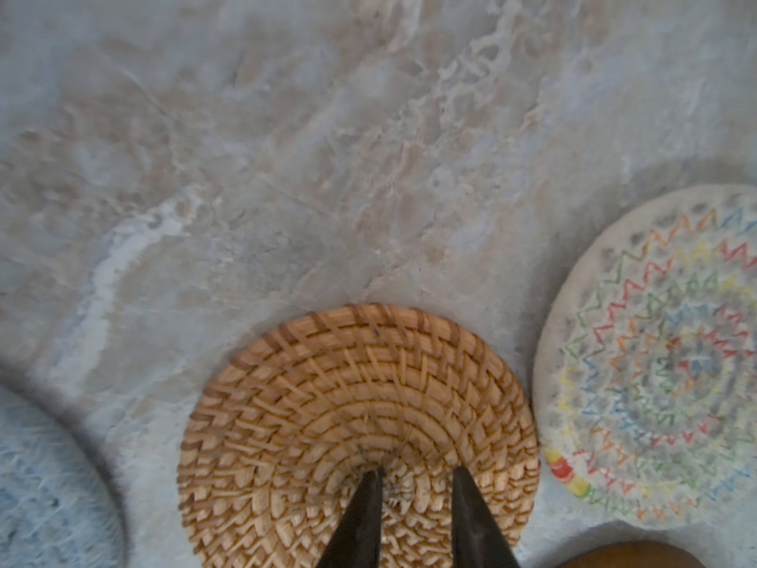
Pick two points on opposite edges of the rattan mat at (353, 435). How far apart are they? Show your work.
Physical span ≈ 10.0 cm
Opposite edges: (184, 435), (535, 435)
Span in pixels = 535 − 184 = 351 px
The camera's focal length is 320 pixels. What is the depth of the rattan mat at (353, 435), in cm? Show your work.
Distance = focal length × physical span / span in pixels = 320 × 10.0 / 351 = 9.1 cm
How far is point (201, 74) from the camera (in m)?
0.074
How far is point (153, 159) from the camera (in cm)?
7.6
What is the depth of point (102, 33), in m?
0.070
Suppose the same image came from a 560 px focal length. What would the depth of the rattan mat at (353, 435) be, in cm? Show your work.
Distance = focal length × physical span / span in pixels = 560 × 10.0 / 351 = 16.0 cm
